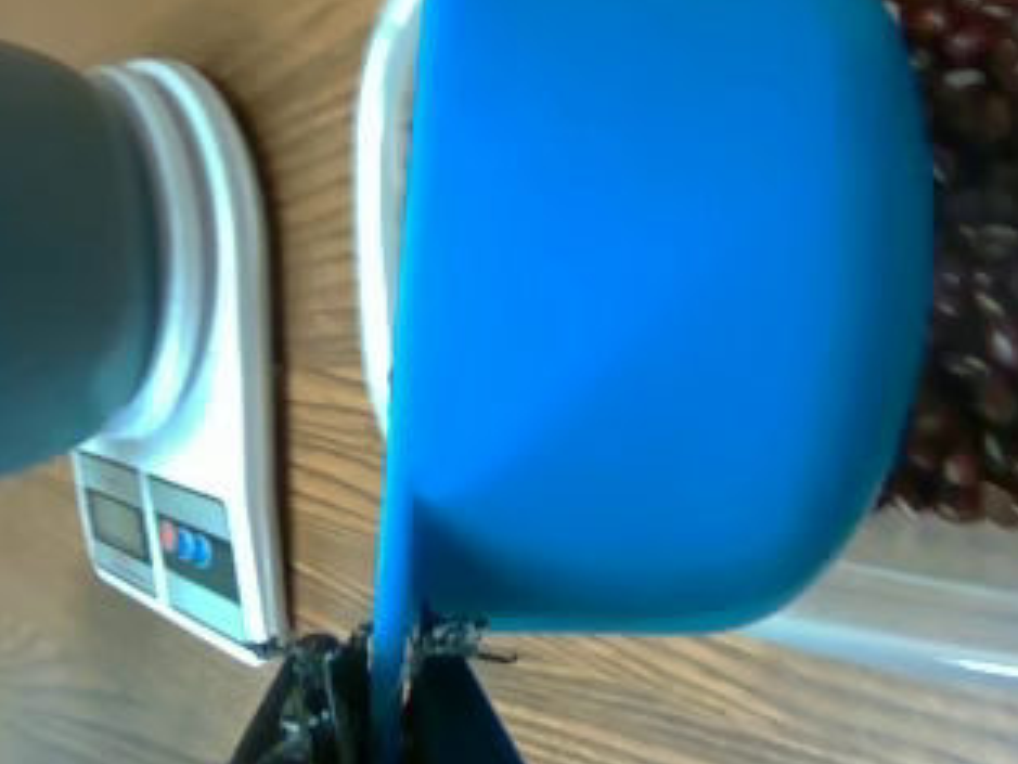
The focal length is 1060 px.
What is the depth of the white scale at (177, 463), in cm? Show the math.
Actual span ≈ 21.6 cm
Edge pixels: (158, 62), (183, 624)
Span in the image = sqrt((183 - 158)^2 + (624 - 62)^2) = 563 px
Depth = focal length * actual span / span in the image = 1060 * 21.6 / 563 = 40.7 cm
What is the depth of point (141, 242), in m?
0.35
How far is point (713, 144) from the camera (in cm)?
9.8
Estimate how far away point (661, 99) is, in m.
0.10
